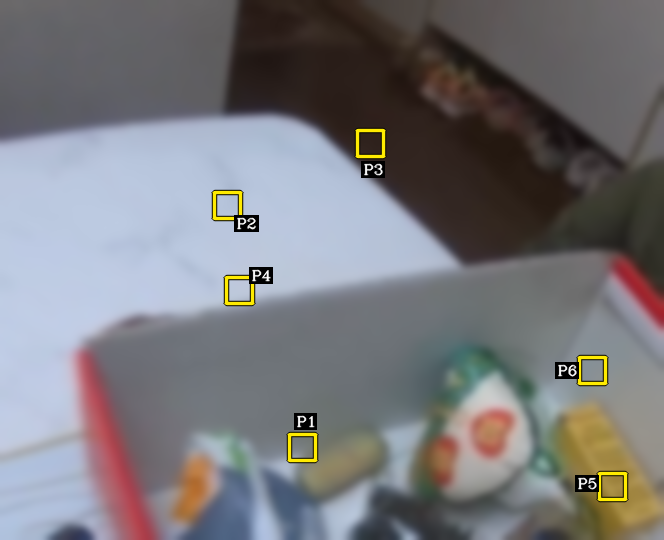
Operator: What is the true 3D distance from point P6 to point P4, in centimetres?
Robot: 21.8 centimetres.
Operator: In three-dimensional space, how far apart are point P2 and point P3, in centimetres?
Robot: 169.8 centimetres.
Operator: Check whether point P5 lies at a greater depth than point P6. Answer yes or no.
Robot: No.
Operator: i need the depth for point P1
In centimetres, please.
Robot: 36.0 centimetres.
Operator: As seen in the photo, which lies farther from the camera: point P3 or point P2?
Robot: Point P3.
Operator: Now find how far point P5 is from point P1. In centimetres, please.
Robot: 16.2 centimetres.
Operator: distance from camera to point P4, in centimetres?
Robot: 45.4 centimetres.
